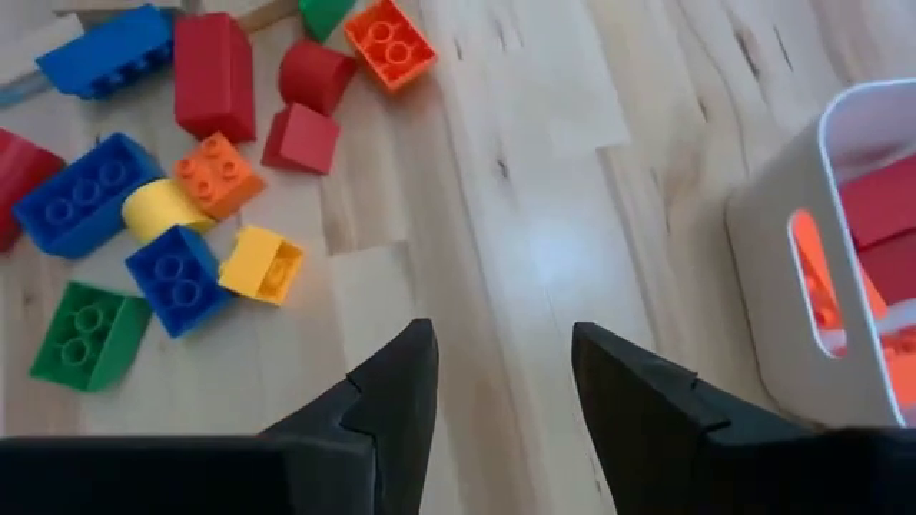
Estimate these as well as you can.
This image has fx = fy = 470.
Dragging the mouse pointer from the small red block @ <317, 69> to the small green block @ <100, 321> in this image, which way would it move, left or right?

left

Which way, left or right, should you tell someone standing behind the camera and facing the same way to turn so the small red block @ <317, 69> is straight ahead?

left

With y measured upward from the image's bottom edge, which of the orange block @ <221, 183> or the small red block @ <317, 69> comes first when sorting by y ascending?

the orange block

